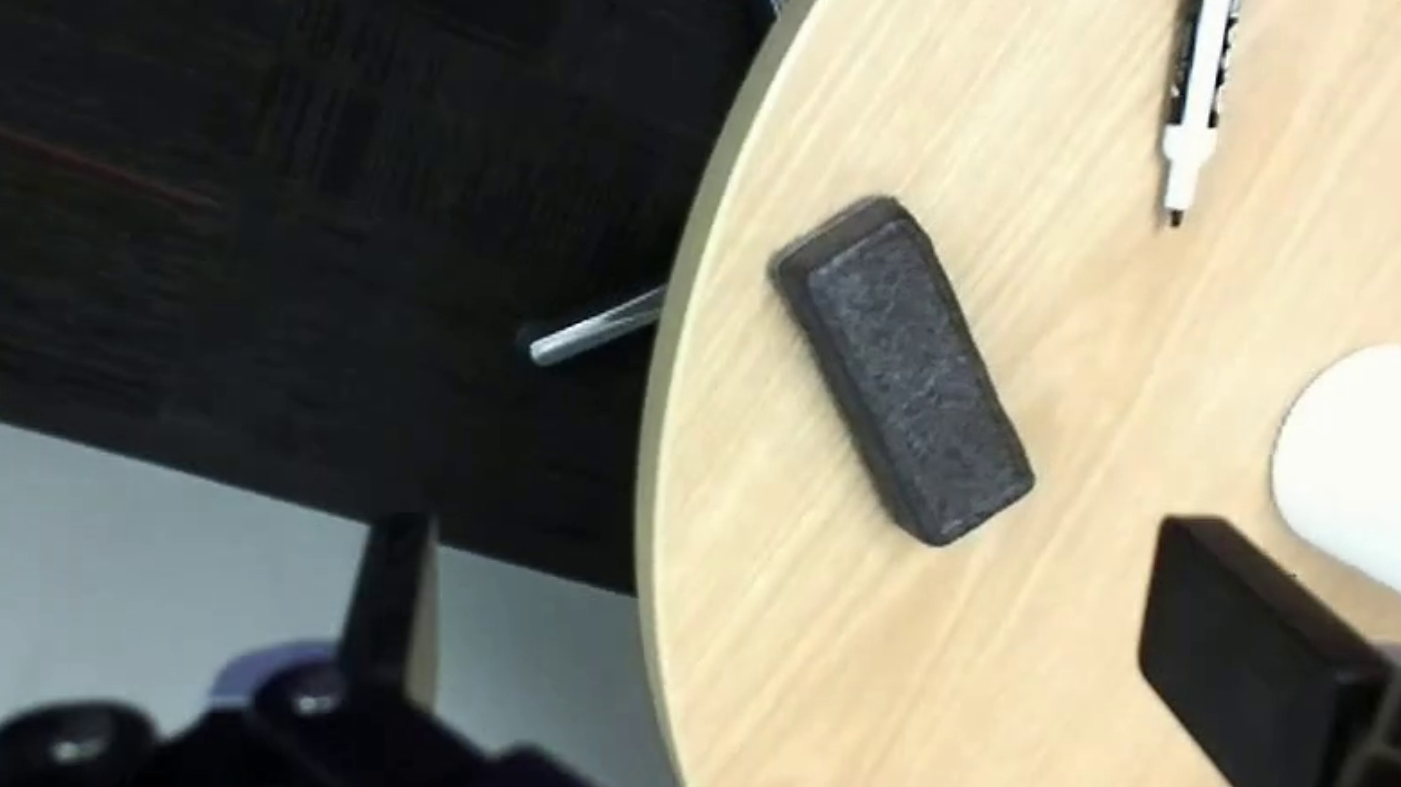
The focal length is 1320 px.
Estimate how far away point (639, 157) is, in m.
1.164
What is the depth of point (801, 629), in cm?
52.3
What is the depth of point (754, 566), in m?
0.510
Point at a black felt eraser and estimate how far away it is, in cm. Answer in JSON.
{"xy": [860, 274], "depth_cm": 45.2}
